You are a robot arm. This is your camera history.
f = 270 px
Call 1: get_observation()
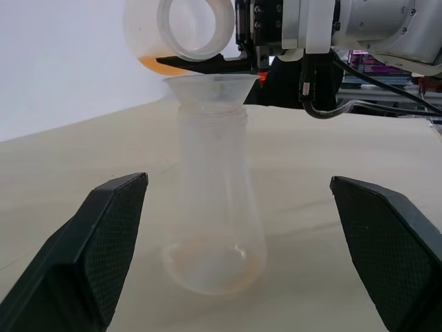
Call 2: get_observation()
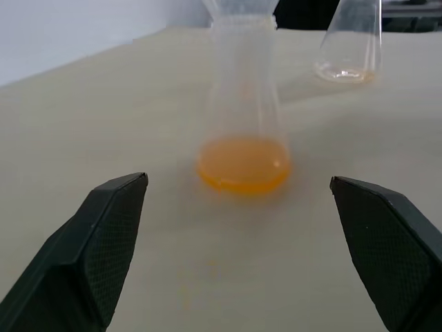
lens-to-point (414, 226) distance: 2.5in
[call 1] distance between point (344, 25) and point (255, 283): 8.0in
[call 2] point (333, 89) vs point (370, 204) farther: point (333, 89)
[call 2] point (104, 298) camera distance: 2.6in
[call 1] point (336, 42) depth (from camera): 7.9in
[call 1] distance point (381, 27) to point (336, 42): 1.3in
